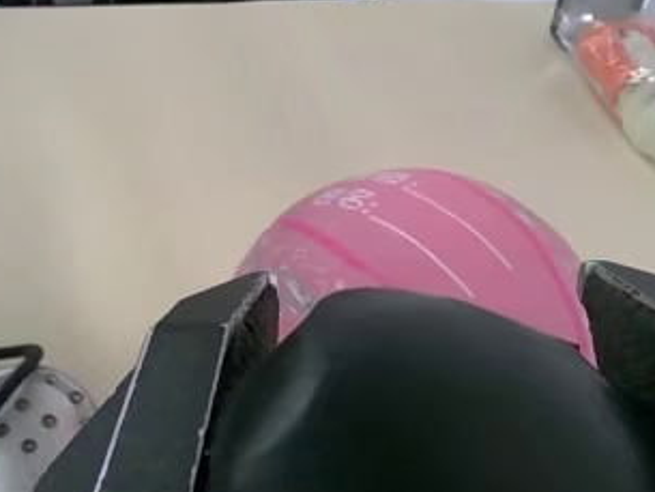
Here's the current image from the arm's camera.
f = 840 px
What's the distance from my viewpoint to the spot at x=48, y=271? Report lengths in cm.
Estimated at 52.1 cm.
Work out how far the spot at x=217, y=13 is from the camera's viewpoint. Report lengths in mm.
The camera is 834 mm from the spot at x=217, y=13.
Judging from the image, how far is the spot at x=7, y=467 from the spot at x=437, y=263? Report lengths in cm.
Best guess: 17.6 cm.
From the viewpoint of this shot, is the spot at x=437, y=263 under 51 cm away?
Yes.
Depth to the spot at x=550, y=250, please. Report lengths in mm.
That's 330 mm.
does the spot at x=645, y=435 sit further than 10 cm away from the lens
No.
